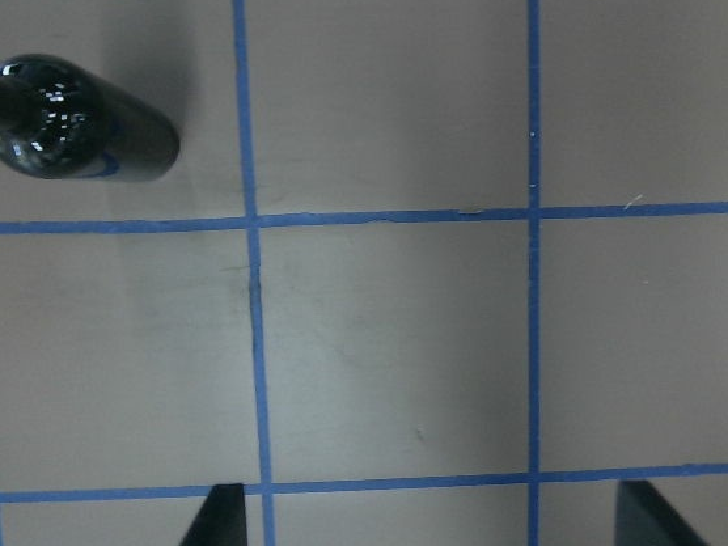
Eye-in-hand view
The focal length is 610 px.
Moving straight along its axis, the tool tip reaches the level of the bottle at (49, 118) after 18.1 centimetres.
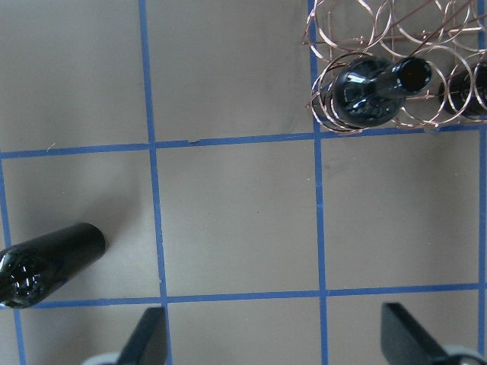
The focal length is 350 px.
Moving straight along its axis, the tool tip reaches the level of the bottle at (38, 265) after 22.6 centimetres.
